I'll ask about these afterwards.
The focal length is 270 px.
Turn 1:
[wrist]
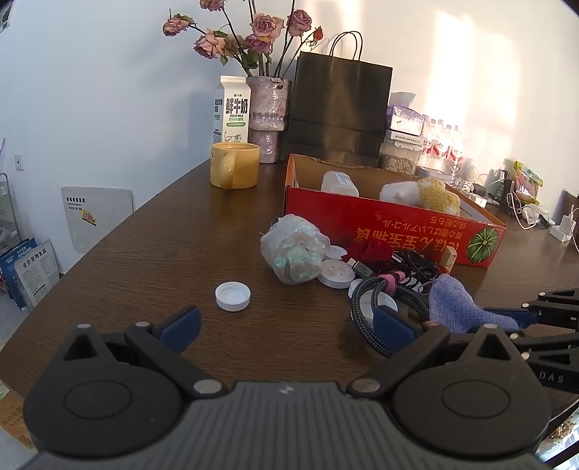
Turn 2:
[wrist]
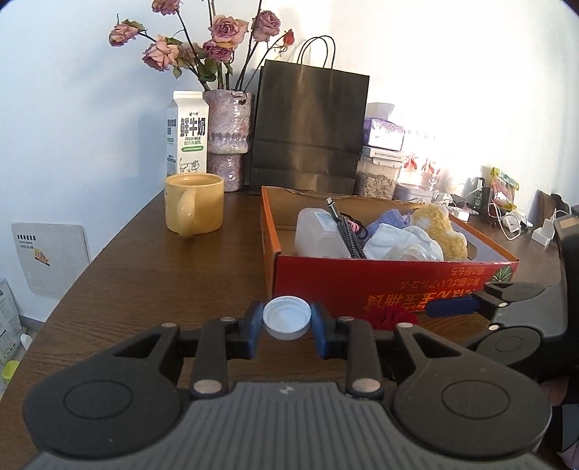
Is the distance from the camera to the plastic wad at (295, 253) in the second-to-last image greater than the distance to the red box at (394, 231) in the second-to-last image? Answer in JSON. {"value": false}
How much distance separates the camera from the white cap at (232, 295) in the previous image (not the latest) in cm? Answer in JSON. {"value_cm": 22.3}
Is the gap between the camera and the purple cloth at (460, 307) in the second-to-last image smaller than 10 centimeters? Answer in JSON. {"value": false}
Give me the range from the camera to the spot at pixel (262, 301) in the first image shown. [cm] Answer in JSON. {"value_cm": 23.6}
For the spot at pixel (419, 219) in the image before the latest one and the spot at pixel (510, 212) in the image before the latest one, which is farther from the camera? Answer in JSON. {"value": "spot at pixel (510, 212) in the image before the latest one"}
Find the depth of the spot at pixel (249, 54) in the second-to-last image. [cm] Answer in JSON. {"value_cm": 58.0}
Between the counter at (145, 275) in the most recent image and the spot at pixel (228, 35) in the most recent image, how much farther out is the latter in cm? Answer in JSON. {"value_cm": 11.1}
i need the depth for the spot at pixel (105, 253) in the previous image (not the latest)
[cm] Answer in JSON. {"value_cm": 26.6}
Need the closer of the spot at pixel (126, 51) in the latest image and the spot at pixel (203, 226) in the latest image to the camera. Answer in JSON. {"value": "spot at pixel (203, 226) in the latest image"}
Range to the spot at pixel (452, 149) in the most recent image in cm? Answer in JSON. {"value_cm": 76.2}
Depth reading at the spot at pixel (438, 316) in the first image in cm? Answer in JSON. {"value_cm": 21.5}
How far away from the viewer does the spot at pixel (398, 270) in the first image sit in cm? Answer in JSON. {"value_cm": 25.2}
